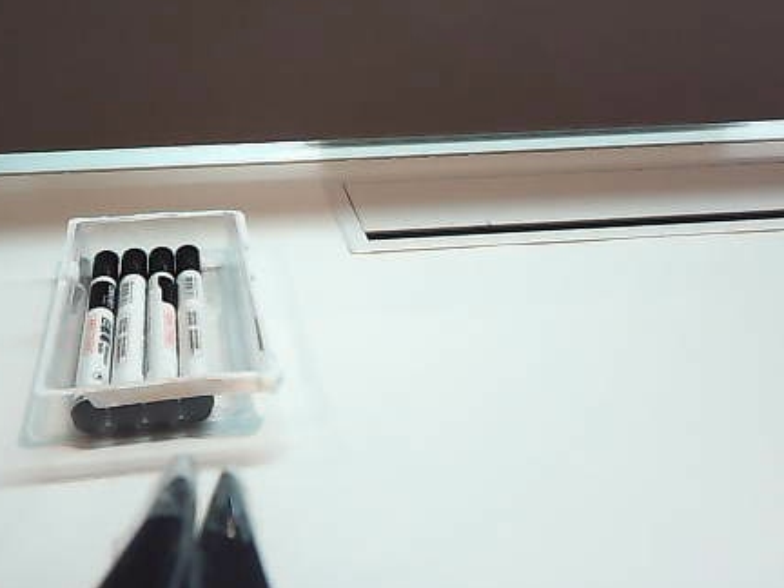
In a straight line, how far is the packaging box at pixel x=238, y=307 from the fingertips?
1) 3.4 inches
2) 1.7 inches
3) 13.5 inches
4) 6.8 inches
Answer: 3) 13.5 inches
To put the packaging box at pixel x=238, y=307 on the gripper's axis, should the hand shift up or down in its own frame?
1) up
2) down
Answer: 2) down
